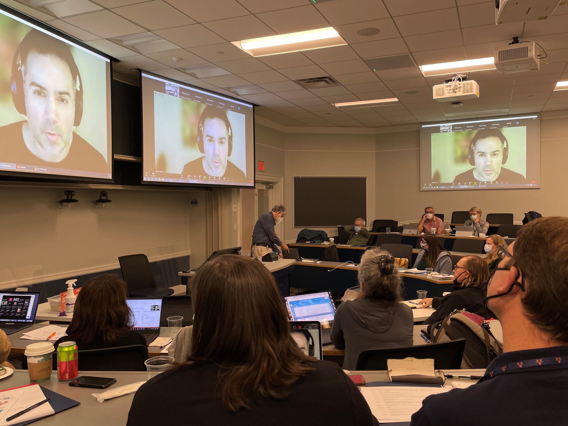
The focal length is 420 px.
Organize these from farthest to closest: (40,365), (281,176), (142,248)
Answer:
(281,176) → (142,248) → (40,365)

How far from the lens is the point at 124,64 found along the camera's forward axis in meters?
5.58

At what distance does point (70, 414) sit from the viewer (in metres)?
1.47

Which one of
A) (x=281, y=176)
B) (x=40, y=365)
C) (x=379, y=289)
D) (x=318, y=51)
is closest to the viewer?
(x=40, y=365)

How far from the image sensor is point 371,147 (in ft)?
35.1

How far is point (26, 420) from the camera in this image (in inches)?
55.8

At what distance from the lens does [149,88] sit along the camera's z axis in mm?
5821

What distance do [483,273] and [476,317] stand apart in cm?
71

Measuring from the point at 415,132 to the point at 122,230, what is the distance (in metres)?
7.21

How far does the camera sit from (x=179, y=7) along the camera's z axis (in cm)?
397

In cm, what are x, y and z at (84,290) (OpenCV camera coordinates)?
(-103, 40, 221)

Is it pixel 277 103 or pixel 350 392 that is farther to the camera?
pixel 277 103

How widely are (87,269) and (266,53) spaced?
361cm

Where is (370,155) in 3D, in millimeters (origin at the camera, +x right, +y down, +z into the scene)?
(2217, -1463, 10706)

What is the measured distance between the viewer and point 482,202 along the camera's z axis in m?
9.50

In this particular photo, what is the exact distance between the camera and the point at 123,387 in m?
1.64

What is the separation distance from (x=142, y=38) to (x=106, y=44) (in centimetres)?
46

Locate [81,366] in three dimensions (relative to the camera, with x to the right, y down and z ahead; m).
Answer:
(-0.97, 0.73, 2.03)

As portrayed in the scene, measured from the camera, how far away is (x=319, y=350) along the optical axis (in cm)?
175

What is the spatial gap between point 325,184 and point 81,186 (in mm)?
6243

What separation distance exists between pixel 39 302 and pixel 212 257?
11.4 ft

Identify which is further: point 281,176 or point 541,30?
point 281,176

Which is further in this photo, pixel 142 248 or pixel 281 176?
pixel 281 176
